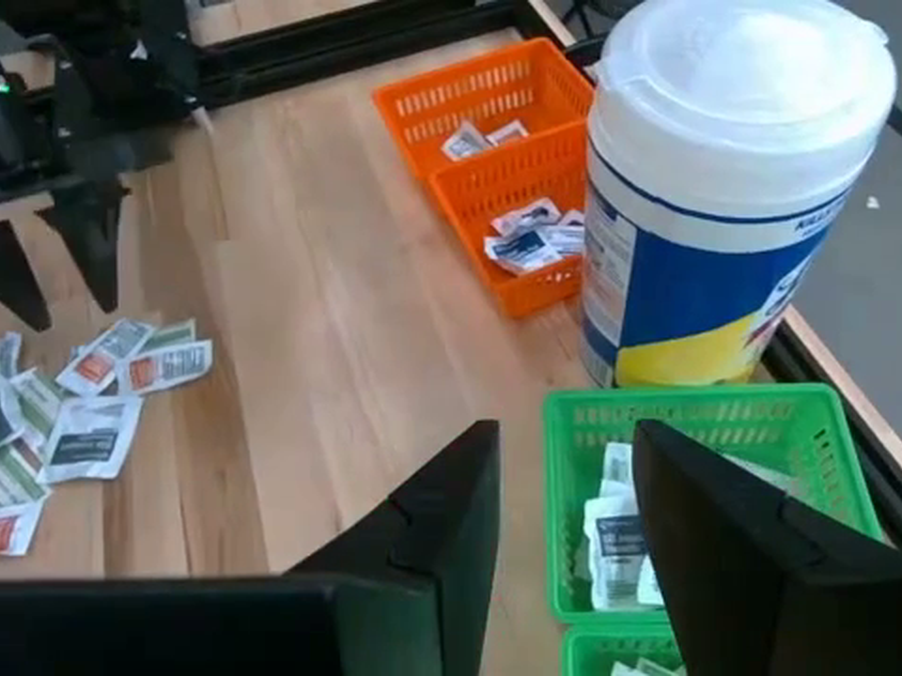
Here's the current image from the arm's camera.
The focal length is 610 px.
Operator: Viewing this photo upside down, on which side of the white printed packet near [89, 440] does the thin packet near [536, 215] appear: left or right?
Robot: left
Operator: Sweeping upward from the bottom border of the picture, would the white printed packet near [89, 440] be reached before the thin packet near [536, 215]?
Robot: yes
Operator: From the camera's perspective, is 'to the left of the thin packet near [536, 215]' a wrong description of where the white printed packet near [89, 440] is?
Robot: no
